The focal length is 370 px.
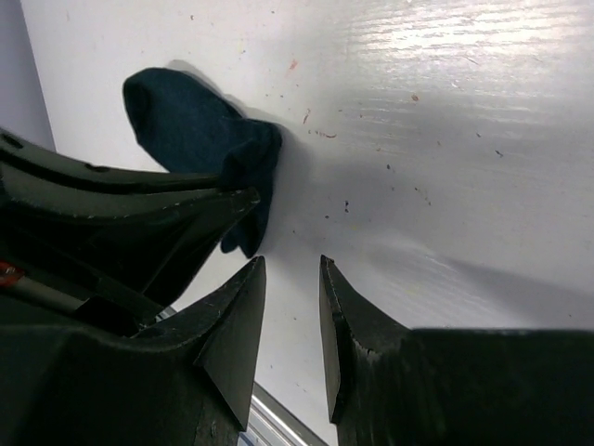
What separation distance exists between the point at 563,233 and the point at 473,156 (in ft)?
0.132

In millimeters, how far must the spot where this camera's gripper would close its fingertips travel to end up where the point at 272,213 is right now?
91

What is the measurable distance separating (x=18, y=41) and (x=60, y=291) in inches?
26.51

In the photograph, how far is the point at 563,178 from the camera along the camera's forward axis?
11.9 centimetres

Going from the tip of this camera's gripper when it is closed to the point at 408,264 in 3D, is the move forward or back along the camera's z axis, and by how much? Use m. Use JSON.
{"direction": "forward", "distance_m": 0.022}

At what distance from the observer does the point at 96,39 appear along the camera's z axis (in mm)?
373

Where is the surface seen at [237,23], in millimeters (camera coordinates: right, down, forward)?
(-40, -116, 214)

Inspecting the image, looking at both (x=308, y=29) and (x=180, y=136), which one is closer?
(x=308, y=29)

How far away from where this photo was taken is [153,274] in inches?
6.91

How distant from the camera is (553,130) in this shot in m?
0.118

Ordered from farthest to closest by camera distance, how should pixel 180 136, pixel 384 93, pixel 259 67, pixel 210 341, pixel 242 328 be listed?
pixel 180 136, pixel 259 67, pixel 384 93, pixel 242 328, pixel 210 341

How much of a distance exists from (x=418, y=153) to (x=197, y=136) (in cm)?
16.6

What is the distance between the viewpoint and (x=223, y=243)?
10.45 inches

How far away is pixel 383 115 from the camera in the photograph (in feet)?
0.527

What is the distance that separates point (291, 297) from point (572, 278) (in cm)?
15.9

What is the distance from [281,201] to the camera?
0.739ft

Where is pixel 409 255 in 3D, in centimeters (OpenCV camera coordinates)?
(4.9, 1.6, 16.9)

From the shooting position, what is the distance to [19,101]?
609 millimetres

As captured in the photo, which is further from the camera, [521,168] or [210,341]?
[521,168]

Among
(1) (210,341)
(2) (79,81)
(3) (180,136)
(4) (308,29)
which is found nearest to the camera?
(1) (210,341)

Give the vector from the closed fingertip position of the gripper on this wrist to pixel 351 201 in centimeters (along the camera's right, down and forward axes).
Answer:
(2.9, -2.9, 3.7)

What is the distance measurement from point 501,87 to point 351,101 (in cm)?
6.6

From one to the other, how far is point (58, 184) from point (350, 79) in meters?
0.130

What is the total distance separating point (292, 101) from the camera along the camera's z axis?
0.198 meters

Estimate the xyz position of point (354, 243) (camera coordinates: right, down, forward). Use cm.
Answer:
(2.6, 1.2, 19.2)

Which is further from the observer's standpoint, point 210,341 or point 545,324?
point 545,324

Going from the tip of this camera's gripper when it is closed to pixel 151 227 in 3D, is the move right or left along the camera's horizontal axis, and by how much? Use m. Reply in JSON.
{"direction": "left", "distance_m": 0.066}
